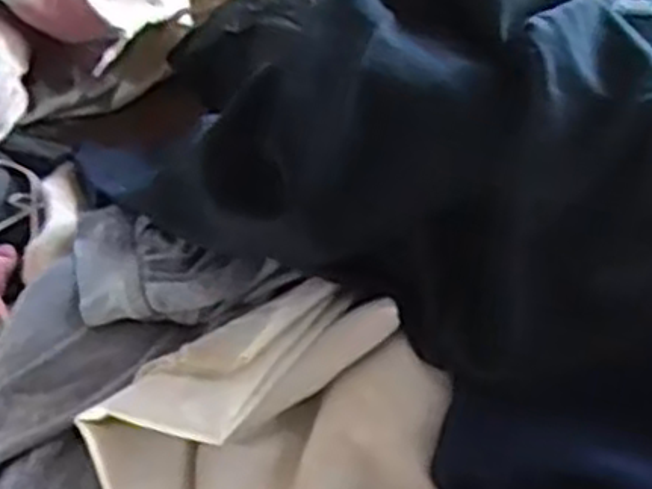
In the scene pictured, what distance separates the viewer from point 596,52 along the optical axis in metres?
0.532

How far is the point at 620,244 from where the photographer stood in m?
0.492

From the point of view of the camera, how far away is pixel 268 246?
20.51 inches

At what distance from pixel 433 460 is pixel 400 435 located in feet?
0.074

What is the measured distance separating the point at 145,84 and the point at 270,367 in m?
0.641

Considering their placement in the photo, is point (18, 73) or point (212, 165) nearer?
point (212, 165)

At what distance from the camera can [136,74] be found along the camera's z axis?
105.7 centimetres

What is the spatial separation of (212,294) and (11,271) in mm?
187

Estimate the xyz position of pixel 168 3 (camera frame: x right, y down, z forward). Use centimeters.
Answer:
(-15.3, -23.7, 100.1)

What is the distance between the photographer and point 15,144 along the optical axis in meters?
0.832

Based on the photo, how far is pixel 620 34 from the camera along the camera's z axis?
21.19 inches

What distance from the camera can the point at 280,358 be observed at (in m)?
0.496

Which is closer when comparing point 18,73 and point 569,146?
point 569,146

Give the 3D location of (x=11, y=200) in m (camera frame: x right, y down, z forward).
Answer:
(-0.240, -0.033, 0.792)

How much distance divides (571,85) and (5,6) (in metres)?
0.448

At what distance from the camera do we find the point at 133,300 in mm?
550

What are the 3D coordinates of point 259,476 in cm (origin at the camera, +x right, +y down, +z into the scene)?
(-3.3, 11.6, 49.8)

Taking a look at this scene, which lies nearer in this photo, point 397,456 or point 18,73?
point 397,456

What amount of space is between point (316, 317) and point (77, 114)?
0.599 meters

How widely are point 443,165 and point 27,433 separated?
0.817 feet

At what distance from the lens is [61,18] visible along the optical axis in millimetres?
783
